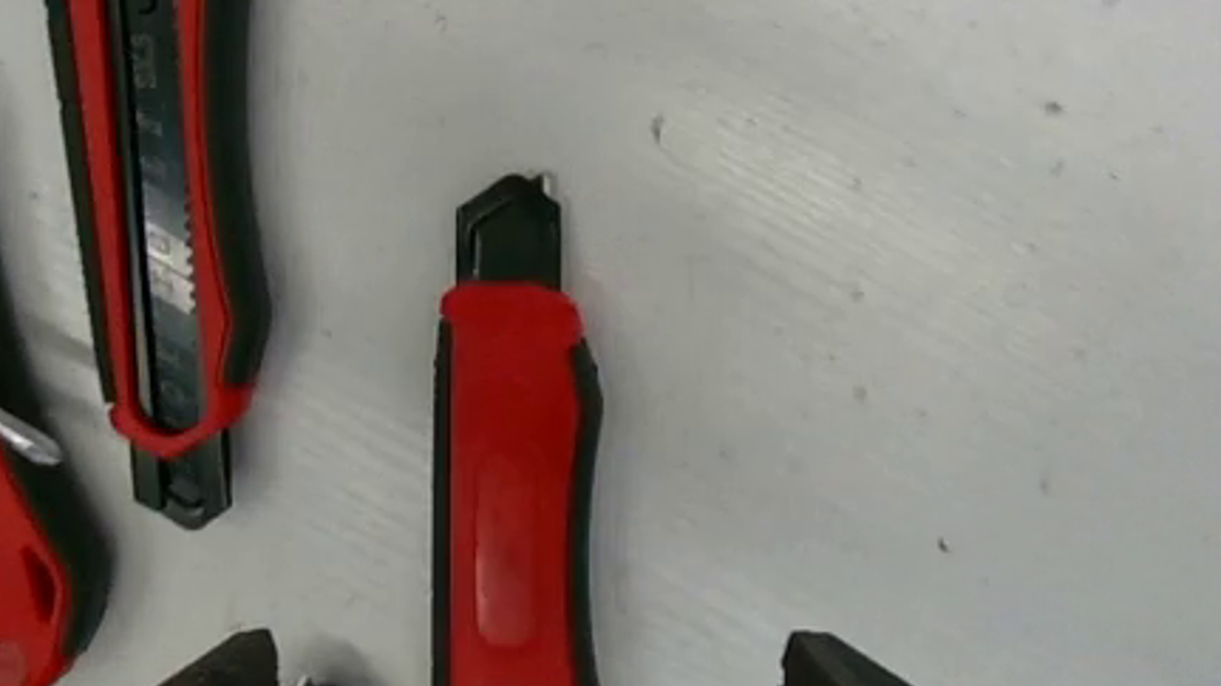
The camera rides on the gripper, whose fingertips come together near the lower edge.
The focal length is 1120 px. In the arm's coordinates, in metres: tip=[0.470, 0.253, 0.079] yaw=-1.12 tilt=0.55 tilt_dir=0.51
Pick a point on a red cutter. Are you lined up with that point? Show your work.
Red cutter: pixel (519, 616)
Where the gripper would land: (538, 500)
Gap right in the image ≈ -0.004 m
Gap up in the image ≈ -0.024 m
Image right, in the arm's axes = (cos(yaw), sin(yaw)) = (cos(-1.12), sin(-1.12)) = (0.436, -0.900)
Image up, in the arm's axes = (-sin(yaw), cos(yaw)) = (0.900, 0.436)
Move = gap right * image right + gap up * image up = -0.004 * (0.436, -0.900) + (-0.024) * (0.900, 0.436) = (-0.023, -0.007) m
Goal = tip + move = (0.470, 0.253) + (-0.023, -0.007) = (0.447, 0.246) m
Length of the move = sqrt((-0.023)^2 + (-0.007)^2) = 0.024 m
Lined up (within 0.02 m)? 0.024 >= 0.02, so no
